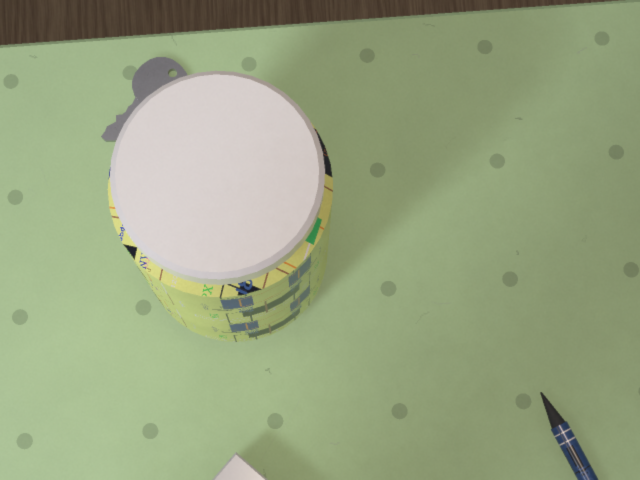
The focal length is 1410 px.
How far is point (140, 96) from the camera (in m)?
0.621
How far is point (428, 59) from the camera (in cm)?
62.9
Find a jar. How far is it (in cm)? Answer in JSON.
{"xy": [224, 203], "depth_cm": 46.7}
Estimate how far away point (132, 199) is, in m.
0.467
